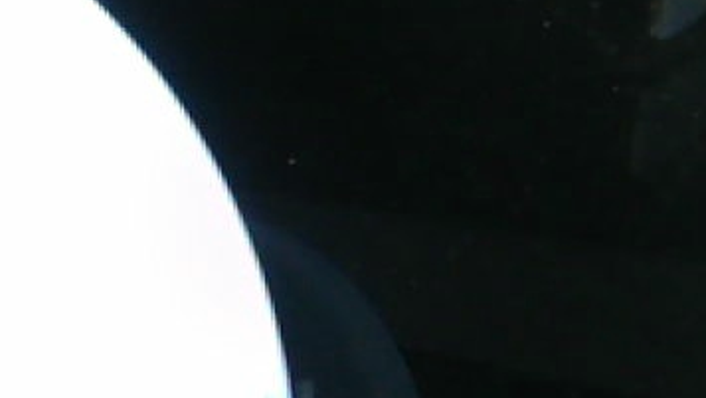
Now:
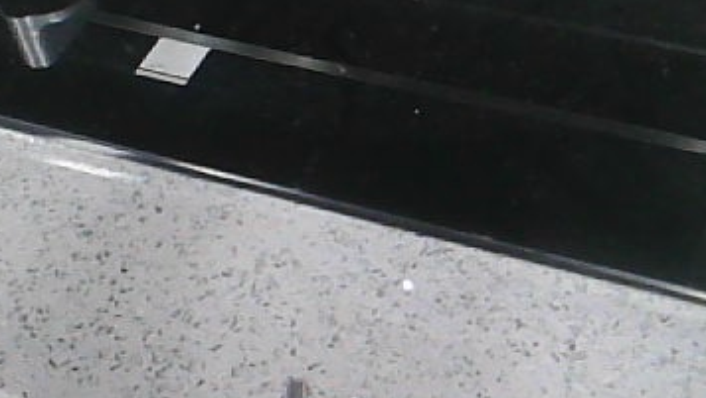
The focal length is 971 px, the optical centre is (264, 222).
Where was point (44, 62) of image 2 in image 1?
out of view
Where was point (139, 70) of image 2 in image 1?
out of view
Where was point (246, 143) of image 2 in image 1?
out of view
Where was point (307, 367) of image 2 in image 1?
out of view
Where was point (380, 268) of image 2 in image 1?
out of view
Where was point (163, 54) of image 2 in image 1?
out of view
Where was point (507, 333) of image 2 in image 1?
out of view
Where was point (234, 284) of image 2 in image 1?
out of view
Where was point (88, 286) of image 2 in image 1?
out of view
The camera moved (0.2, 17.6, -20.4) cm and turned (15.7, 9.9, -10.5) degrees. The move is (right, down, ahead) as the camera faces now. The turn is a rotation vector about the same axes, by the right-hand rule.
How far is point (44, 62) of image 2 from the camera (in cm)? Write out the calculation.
Same point in image 1: out of view, so can't triangulate
Estimated depth ≈ 33.2 cm
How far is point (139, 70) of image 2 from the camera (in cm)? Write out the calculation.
Same point in image 1: out of view, so can't triangulate
Estimated depth ≈ 32.8 cm
